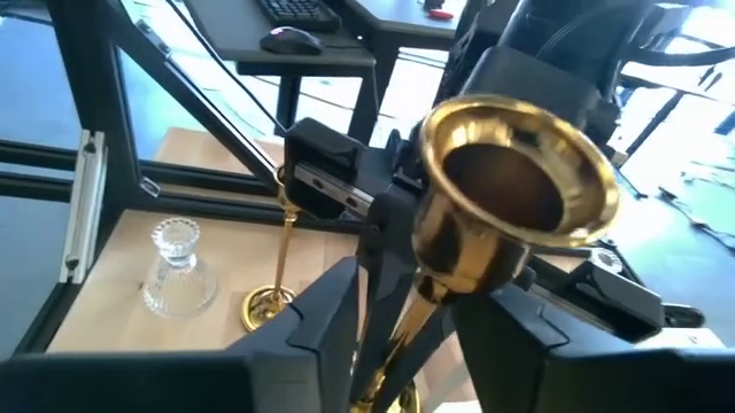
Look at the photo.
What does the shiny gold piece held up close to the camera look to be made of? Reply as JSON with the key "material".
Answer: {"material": "brass-like metal"}
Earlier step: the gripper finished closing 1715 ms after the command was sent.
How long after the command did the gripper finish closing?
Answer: 1715 ms
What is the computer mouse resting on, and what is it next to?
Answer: The mouse is on a dark desk surface, next to a black keyboard.
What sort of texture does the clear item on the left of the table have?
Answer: Ridged, fluted sides
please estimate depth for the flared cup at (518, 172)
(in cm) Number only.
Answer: 8.0
